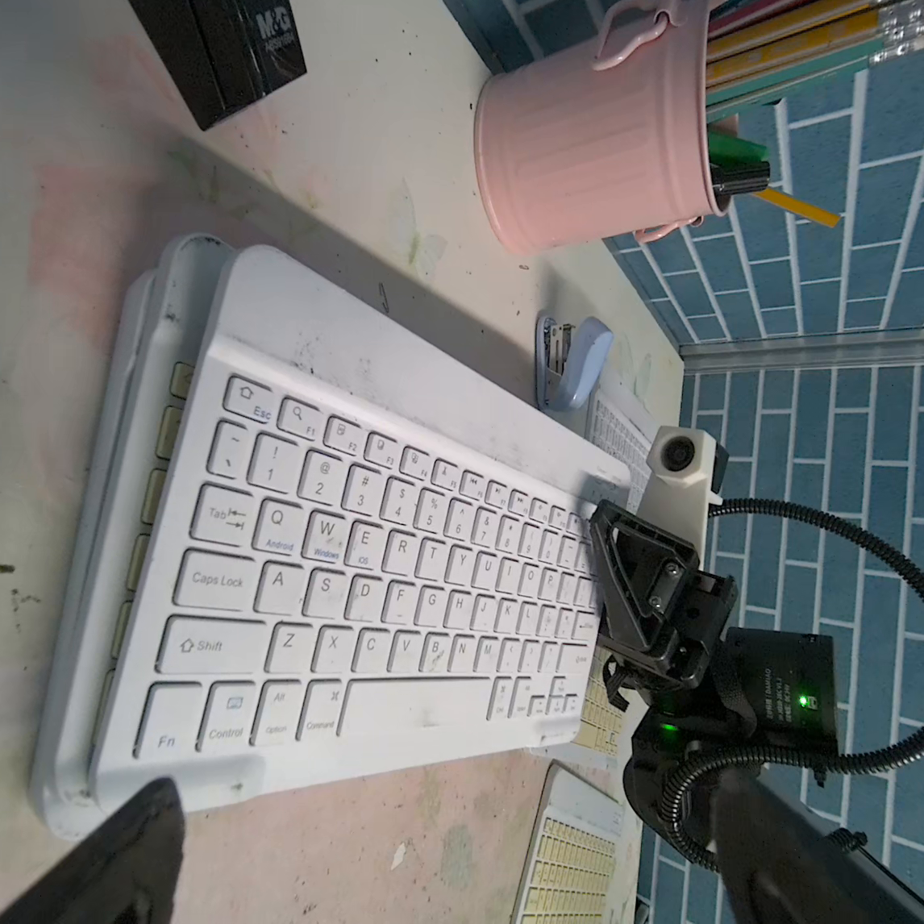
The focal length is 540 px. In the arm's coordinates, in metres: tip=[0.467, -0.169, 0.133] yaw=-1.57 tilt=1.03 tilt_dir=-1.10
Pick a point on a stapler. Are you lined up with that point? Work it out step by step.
Stapler: at (584, 367)
Going straight down, the gripper lands at: (175, 661)
Error right in the picture ≈ 0.266 m
Error up in the picture ≈ 0.094 m
Picture right, in the arm's axes = (cos(yaw), sin(yaw)) = (cos(-1.57), sin(-1.57)) = (0.001, -1.000)
Picture up, in the arm's axes = (-sin(yaw), cos(yaw)) = (1.000, 0.001)
Move = error right * picture right + error up * picture up = 0.266 * (0.001, -1.000) + 0.094 * (1.000, 0.001) = (0.094, -0.266) m
New position = tip + move = (0.467, -0.169) + (0.094, -0.266) = (0.561, -0.435) m
Distance to move = sqrt(0.094^2 + (-0.266)^2) = 0.282 m
Lined up (within 0.02 m)? 0.282 >= 0.02, so no
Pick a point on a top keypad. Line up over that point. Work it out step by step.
Top keypad: at (362, 559)
Going straight down, the gripper lands at: (175, 661)
Error right in the picture ≈ 0.058 m
Error up in the picture ≈ 0.016 m
Picture right, in the arm's axes = (cos(yaw), sin(yaw)) = (cos(-1.57), sin(-1.57)) = (0.001, -1.000)
Picture up, in the arm's axes = (-sin(yaw), cos(yaw)) = (1.000, 0.001)
Move = error right * picture right + error up * picture up = 0.058 * (0.001, -1.000) + 0.016 * (1.000, 0.001) = (0.016, -0.058) m
New position = tip + move = (0.467, -0.169) + (0.016, -0.058) = (0.483, -0.227) m
Distance to move = sqrt(0.016^2 + (-0.058)^2) = 0.060 m
Lined up to begin with (within 0.02 m)? 0.060 >= 0.02, so no
